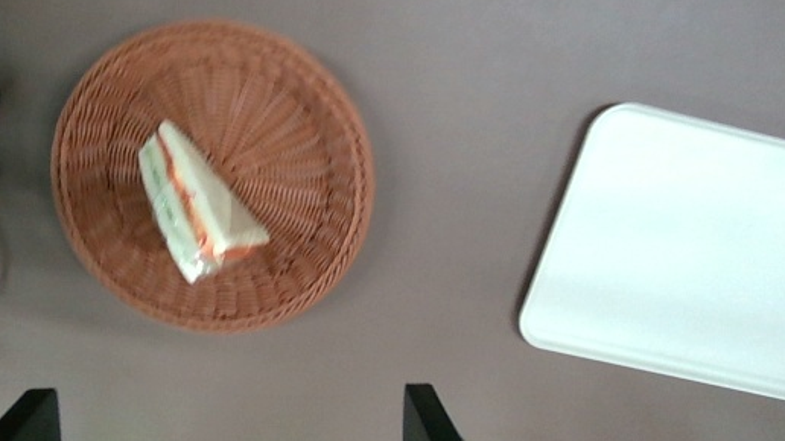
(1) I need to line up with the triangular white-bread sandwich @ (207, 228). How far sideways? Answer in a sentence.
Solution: The left/right displacement of the triangular white-bread sandwich @ (207, 228) relative to the tool tip is 0.07 m left.
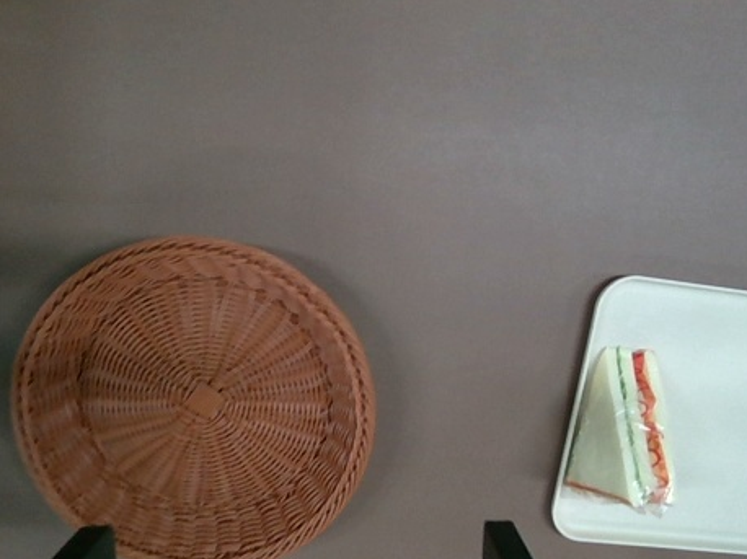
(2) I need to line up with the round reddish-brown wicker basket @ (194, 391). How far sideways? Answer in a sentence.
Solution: The left/right displacement of the round reddish-brown wicker basket @ (194, 391) relative to the tool tip is 0.15 m left.
